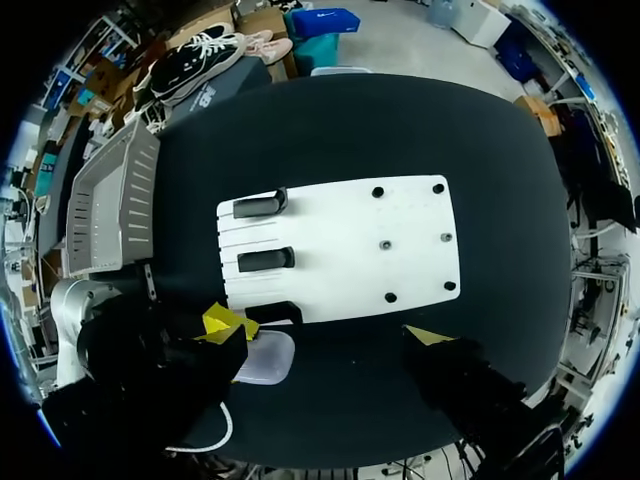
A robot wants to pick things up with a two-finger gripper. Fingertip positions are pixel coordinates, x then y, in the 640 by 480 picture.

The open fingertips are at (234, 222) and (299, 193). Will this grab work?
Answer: Yes

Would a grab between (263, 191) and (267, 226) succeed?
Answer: Yes

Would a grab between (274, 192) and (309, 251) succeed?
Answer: No

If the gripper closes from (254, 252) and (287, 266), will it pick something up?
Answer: No

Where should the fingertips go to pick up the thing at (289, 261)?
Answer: [[268, 240], [273, 277]]

